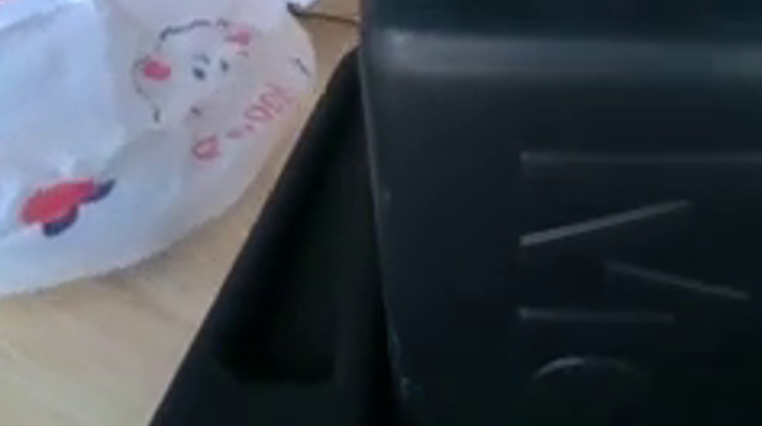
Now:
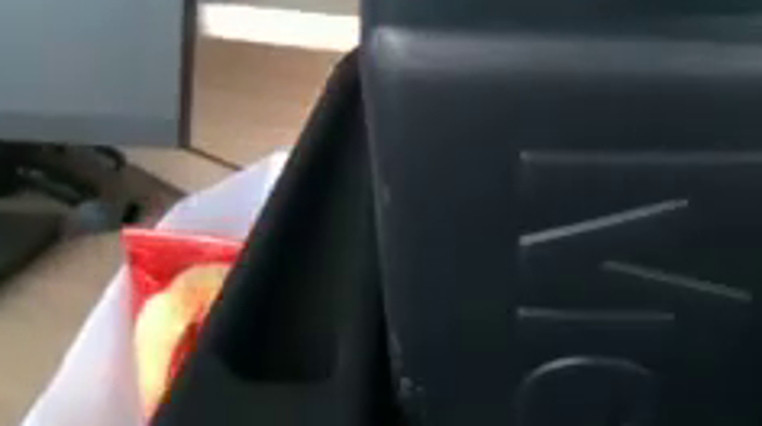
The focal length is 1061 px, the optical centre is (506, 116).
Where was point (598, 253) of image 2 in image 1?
on the gripper
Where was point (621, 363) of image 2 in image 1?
on the gripper
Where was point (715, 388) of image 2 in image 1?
on the gripper
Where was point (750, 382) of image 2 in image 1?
on the gripper
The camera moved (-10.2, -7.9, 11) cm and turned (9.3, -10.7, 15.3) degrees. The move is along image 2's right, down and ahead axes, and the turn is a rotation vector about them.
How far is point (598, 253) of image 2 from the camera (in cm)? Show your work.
Match in image 1: it moves with the camera, so can't triangulate
Estimated depth ~ 7.0 cm
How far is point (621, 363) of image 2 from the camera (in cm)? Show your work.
Match in image 1: it moves with the camera, so can't triangulate
Estimated depth ~ 7.7 cm
